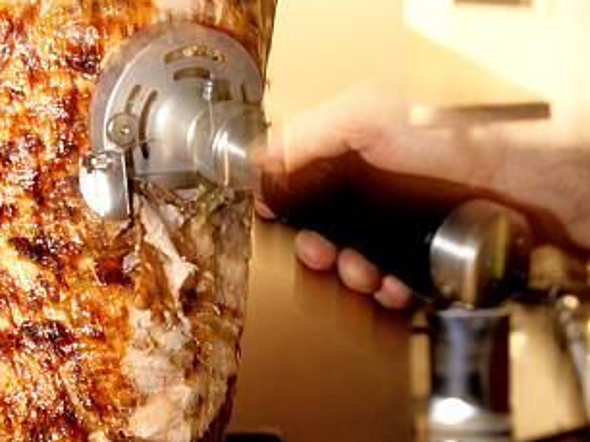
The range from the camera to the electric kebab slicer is 1012 millimeters.
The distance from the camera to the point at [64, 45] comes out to 1018 millimeters.
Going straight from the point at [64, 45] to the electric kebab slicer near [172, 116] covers 72 millimeters.
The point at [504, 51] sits 1019 millimeters from the camera.
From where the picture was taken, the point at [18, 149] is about 1032 millimeters away.
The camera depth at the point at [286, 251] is 1047 millimeters.
